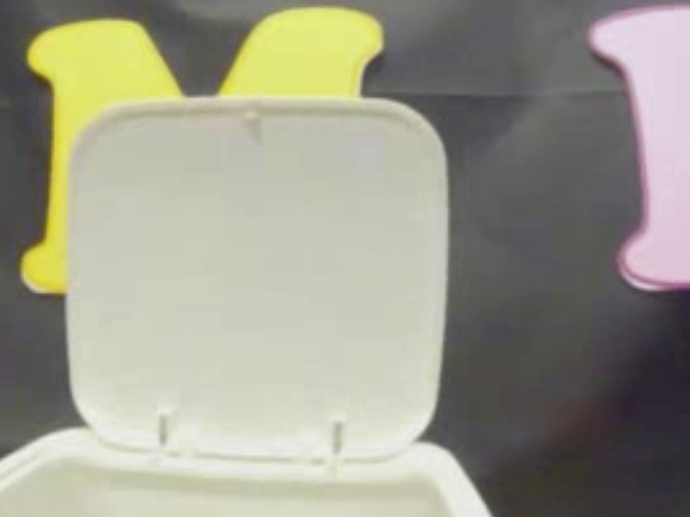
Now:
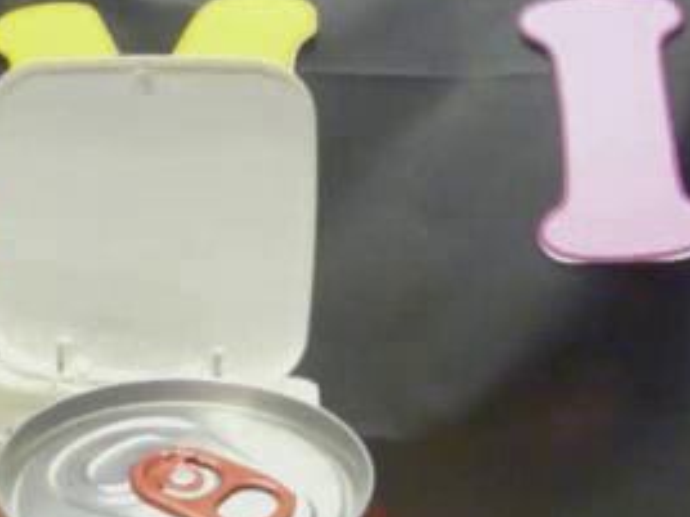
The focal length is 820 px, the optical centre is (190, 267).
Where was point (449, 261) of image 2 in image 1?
[527, 289]
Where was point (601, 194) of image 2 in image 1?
[681, 217]
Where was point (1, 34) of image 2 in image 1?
[41, 54]
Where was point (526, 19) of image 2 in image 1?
[597, 36]
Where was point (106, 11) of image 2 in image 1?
[155, 29]
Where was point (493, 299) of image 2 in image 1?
[573, 327]
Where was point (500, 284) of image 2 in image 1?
[580, 311]
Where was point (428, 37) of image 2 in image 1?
[496, 53]
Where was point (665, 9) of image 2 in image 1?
out of view
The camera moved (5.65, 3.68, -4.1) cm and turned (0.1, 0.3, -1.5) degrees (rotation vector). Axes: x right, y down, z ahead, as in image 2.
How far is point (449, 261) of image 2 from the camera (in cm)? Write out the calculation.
In image 1: (527, 289)
Lens distortion: too large to triangulate
Estimated depth ≈ 71.5 cm
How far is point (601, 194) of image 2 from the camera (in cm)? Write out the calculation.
In image 1: (681, 217)
Lens distortion: too large to triangulate
Estimated depth ≈ 66.7 cm
